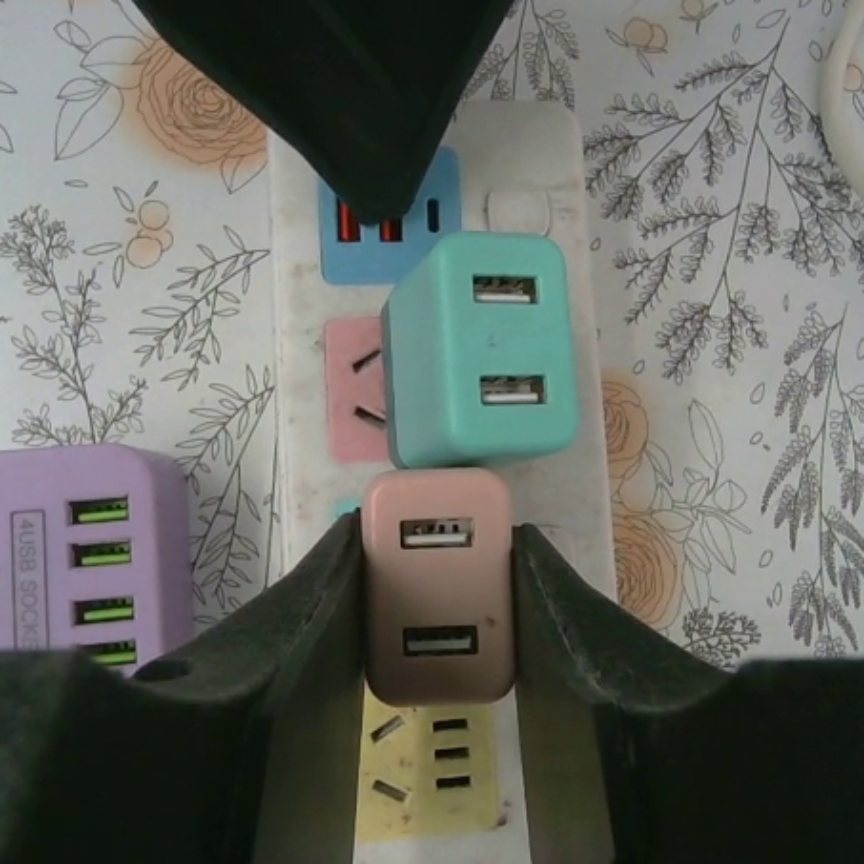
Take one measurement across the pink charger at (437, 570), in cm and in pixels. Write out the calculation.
Physical size ≈ 3.9 cm
Opposite edges: (434, 469), (442, 702)
Size in the image = √((442 - 434)² + (702 - 469)²) = 233 px
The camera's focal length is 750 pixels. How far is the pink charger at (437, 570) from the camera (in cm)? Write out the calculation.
Distance = focal length × physical size / size in the image = 750 × 3.9 / 233 = 12.6 cm
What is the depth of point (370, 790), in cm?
16.5
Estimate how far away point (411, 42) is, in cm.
13.3
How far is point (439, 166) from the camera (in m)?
0.18
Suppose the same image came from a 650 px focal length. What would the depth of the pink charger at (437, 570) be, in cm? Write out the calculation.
Distance = focal length × physical size / size in the image = 650 × 3.9 / 233 = 10.9 cm
